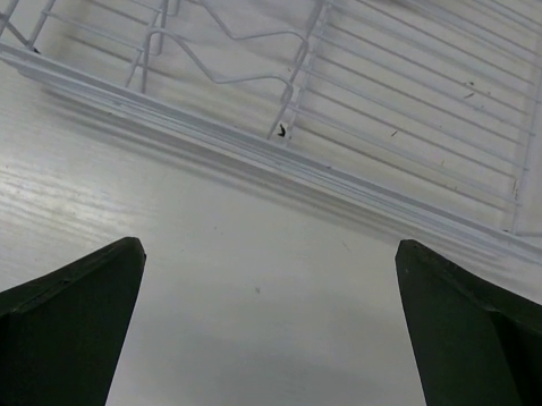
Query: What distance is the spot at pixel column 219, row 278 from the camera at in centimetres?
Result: 30.4 cm
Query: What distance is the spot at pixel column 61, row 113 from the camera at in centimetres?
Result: 29.4 cm
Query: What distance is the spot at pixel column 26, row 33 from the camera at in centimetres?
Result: 29.5 cm
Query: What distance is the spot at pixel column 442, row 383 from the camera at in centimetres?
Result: 10.4 cm
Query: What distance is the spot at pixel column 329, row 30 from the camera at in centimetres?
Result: 34.4 cm
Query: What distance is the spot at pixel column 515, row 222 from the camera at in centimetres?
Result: 35.5 cm
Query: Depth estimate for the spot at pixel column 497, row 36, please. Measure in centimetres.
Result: 37.9 cm
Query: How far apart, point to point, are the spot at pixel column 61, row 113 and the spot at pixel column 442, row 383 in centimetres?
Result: 27.9 cm
